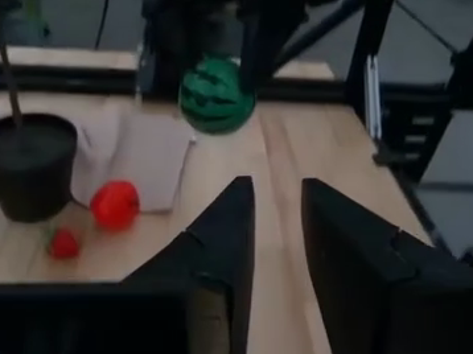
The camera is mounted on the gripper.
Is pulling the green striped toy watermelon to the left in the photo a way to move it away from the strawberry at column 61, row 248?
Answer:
No.
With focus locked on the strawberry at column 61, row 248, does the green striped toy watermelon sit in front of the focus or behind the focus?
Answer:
In front of the focus.
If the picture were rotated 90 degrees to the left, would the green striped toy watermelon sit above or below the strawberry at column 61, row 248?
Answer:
Above.
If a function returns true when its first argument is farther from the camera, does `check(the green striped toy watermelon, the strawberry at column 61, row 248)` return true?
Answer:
No.
